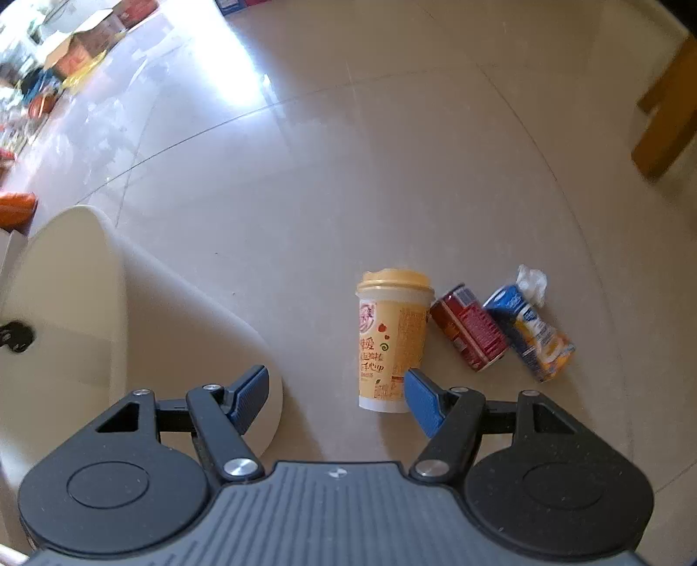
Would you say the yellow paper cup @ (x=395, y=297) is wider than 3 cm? yep
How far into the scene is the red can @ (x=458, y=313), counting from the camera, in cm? 31.6
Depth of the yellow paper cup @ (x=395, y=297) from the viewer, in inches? 12.1
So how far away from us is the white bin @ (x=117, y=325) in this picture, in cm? 13.6
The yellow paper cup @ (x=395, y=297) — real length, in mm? 141
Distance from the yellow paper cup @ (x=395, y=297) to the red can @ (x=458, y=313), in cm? 7.1
